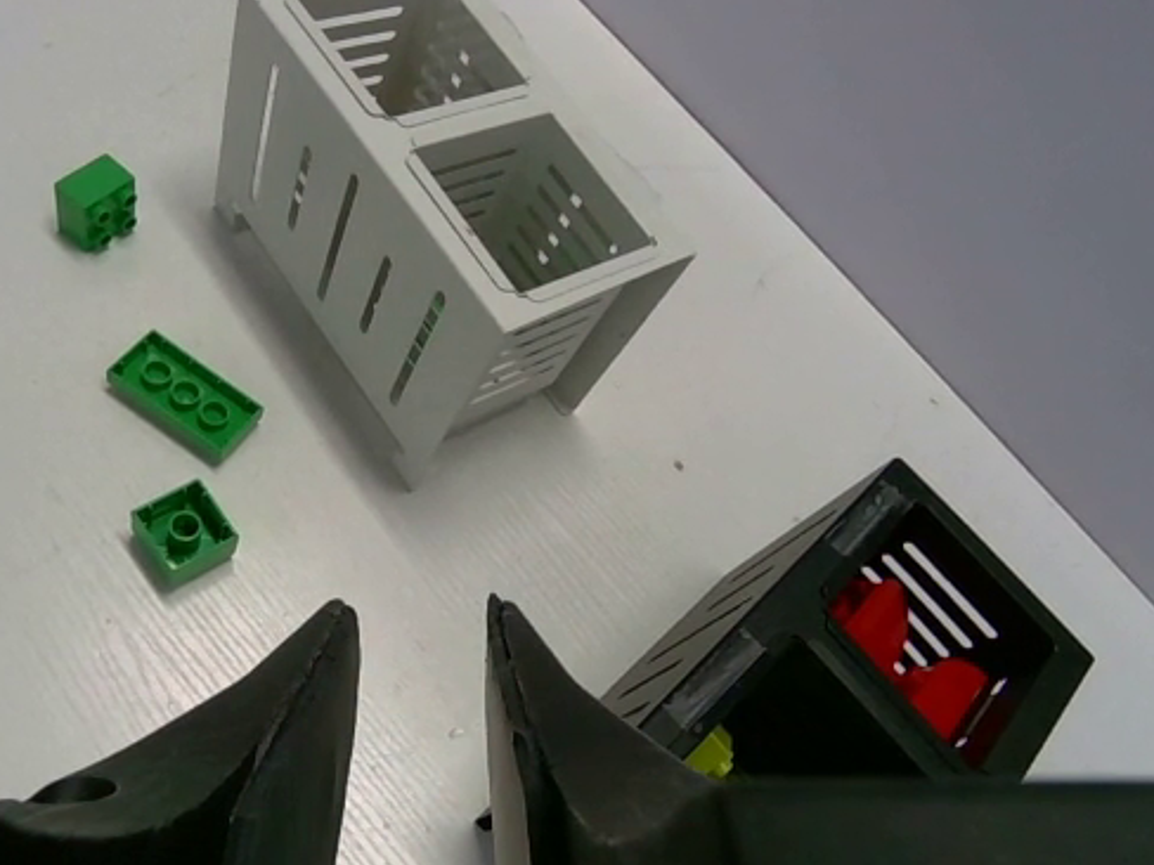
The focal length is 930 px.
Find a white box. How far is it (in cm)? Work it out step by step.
Pixel: (322, 223)
Edge pixels: (285, 280), (561, 93)
Apparent size = sqrt((561 - 285)^2 + (280 - 93)^2) = 333 px
Physical size: about 15.2 cm
Depth = focal length * physical size / apparent size = 930 * 15.2 / 333 = 42.5 cm
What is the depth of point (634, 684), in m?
0.367
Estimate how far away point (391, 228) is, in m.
0.361
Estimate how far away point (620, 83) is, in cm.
62.5
